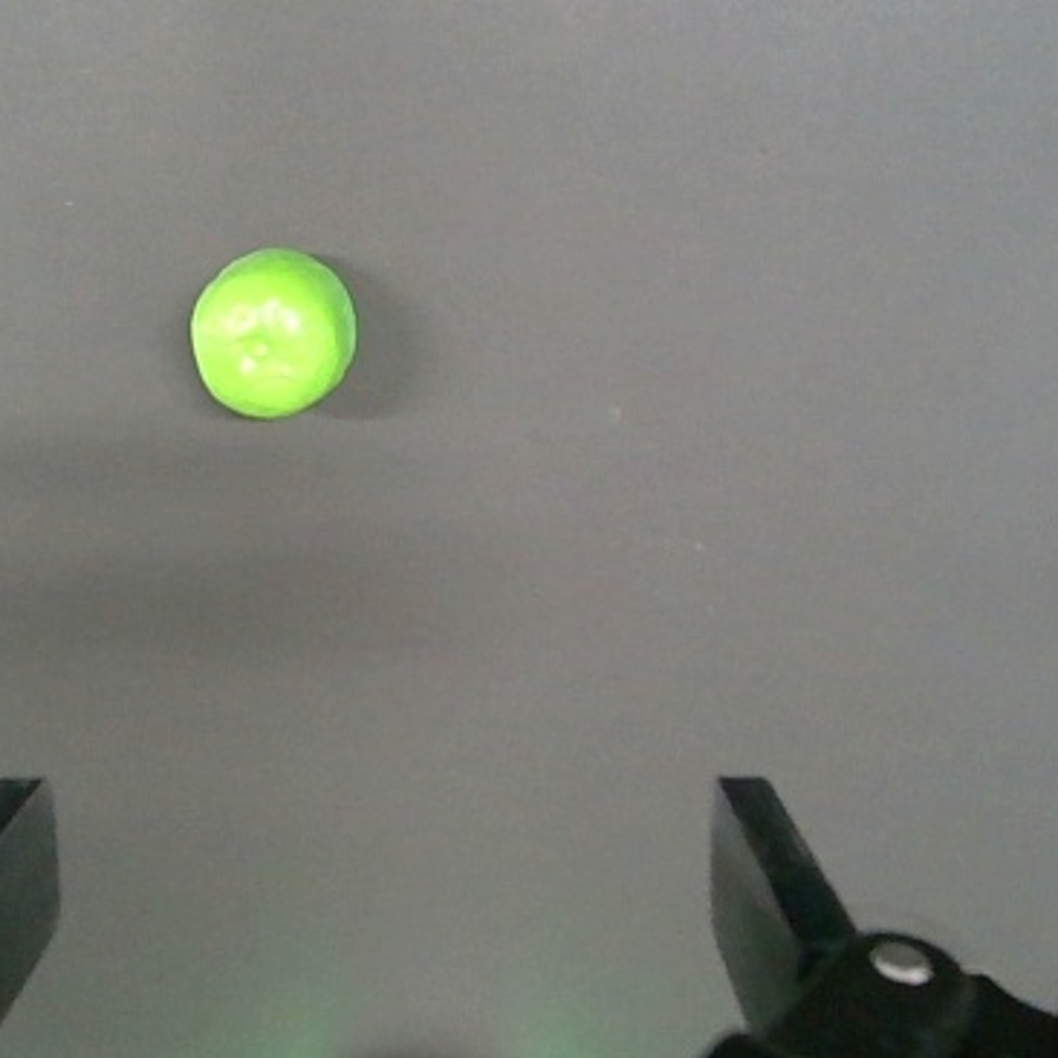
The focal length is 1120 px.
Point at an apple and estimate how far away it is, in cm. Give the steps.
Location: (276, 333)
Edges: (196, 372), (349, 295)
Size in pixels = √((349 - 196)² + (372 - 295)²) = 171 px
Real size ≈ 7.9 cm
Depth = focal length × real size / size in pixels = 1120 × 7.9 / 171 = 51.7 cm
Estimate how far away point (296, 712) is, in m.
0.62
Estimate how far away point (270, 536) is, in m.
0.59
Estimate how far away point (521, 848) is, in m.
0.64
